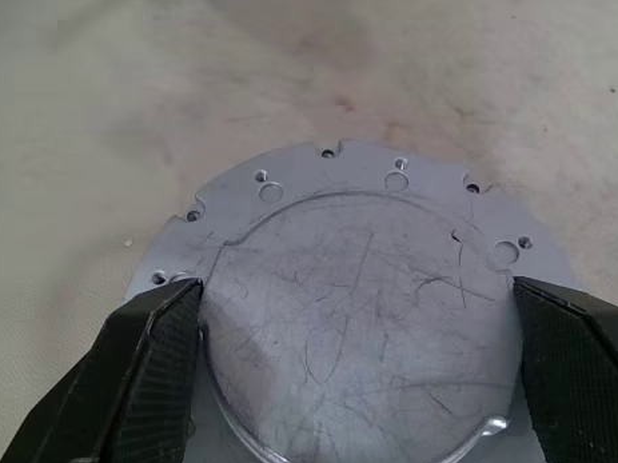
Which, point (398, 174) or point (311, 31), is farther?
point (311, 31)

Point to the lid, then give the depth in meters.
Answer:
(355, 348), 0.093 meters

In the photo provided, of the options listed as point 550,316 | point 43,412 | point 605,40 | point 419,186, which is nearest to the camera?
point 43,412

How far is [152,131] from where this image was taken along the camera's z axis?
159 millimetres

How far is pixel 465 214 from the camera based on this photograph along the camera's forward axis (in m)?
0.110

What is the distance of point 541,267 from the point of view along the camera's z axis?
0.106m

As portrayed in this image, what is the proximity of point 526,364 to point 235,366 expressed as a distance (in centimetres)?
5.2

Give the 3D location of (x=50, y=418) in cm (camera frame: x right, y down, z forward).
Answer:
(-3.1, 2.2, 6.2)

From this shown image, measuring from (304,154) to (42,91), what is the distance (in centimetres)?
9.9

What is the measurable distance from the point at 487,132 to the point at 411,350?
0.090 meters

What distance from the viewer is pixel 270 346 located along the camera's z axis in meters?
0.093

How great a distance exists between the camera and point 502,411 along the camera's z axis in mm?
88

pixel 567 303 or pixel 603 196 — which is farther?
pixel 603 196

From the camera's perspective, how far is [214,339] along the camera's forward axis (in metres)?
0.095

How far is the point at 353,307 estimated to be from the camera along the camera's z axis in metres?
0.097

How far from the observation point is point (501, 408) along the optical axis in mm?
88

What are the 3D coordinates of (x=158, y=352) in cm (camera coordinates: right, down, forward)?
(-2.2, 1.7, 7.5)
